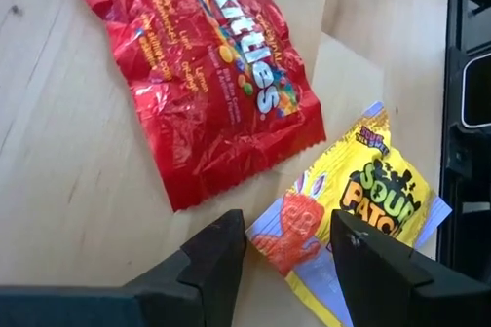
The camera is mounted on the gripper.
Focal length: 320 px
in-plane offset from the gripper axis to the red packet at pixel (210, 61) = left by 2.6 cm, up by 5.4 cm
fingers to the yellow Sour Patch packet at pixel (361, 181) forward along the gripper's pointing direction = 2.1 cm
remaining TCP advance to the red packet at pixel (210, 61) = 1.0 cm
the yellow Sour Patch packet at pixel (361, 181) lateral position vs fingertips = right by 3.0 cm
